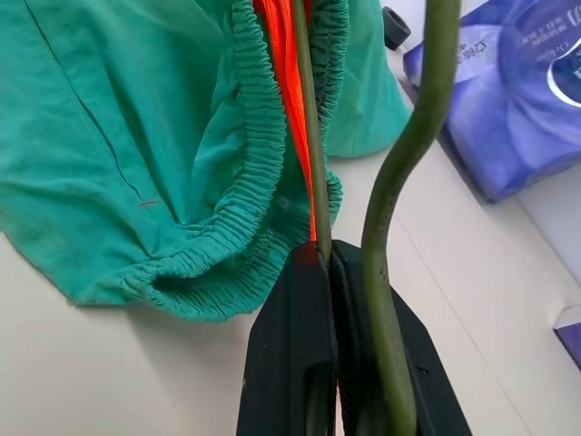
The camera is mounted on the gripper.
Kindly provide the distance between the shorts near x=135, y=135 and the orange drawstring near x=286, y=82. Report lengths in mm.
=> Somewhere around 93mm.
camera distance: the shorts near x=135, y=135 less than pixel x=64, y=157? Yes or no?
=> No
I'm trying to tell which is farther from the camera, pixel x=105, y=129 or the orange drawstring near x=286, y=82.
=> I think pixel x=105, y=129.
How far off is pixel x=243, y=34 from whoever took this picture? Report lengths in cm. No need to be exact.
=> The depth is 11cm.
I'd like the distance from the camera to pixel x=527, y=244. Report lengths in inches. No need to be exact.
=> About 20in.
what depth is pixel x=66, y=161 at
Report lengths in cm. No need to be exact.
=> Looks like 15cm.
